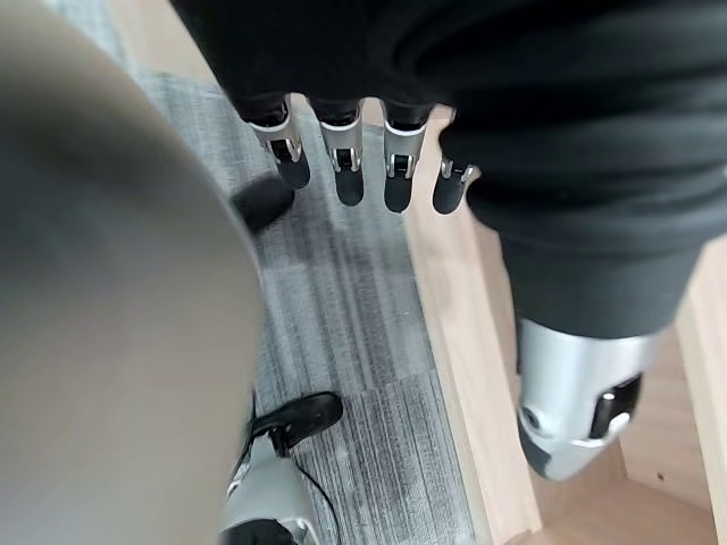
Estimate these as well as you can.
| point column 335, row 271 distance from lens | 0.64 m. |
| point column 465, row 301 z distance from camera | 0.63 m. |
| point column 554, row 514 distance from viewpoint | 0.63 m. |
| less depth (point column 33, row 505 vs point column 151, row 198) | Point column 33, row 505. |
